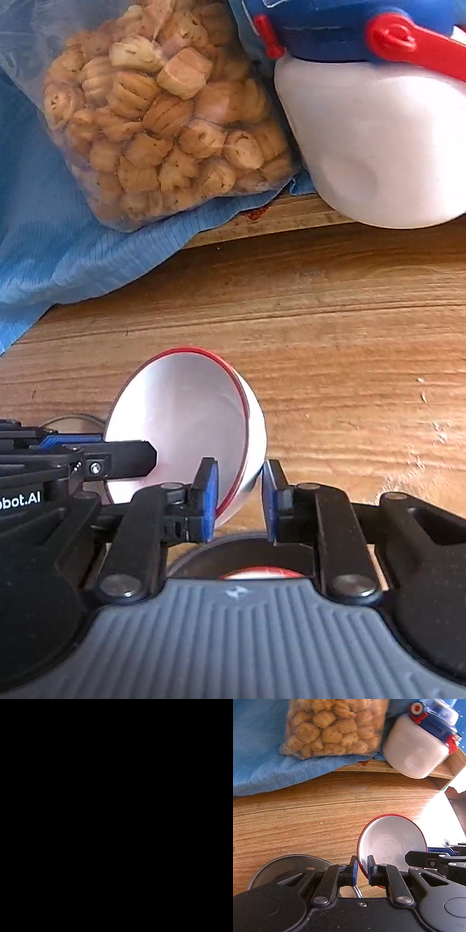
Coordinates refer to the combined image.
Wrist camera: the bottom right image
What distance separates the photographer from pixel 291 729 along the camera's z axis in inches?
6.50

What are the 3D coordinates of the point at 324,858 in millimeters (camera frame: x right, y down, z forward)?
(-39, 66, 214)

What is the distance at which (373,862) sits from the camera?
12.1cm

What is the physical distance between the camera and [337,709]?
14.4cm

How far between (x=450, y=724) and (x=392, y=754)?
120 mm

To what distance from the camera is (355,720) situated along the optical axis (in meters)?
0.162

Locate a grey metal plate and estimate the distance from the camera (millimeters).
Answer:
(288, 868), 168 millimeters

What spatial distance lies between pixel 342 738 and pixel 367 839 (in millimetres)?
145

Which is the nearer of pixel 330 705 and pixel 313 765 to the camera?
pixel 330 705

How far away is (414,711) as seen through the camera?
15.5 cm

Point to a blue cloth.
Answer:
(246, 750)

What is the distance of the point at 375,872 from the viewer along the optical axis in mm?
103

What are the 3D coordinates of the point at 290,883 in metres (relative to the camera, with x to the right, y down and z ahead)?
(-0.037, 0.041, 0.075)

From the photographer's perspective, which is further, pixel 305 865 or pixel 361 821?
pixel 361 821

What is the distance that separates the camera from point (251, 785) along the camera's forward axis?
18.7 cm

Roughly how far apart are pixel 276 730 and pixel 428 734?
25.7 cm

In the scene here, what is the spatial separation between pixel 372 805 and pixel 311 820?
124 millimetres

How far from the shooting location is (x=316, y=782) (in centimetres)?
28.4

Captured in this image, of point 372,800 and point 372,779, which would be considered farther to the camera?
point 372,779
